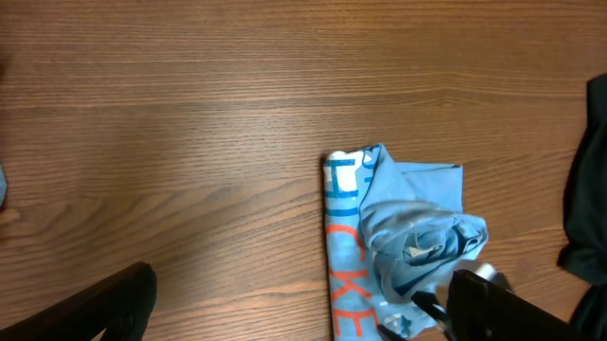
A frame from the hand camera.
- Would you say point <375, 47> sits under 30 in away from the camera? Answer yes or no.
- yes
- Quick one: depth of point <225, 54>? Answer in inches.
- It's roughly 12.9 in from the lens.
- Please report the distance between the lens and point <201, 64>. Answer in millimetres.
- Approximately 321 mm.
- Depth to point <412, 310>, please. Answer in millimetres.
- Depth: 358 mm.
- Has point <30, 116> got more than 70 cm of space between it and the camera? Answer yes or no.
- no
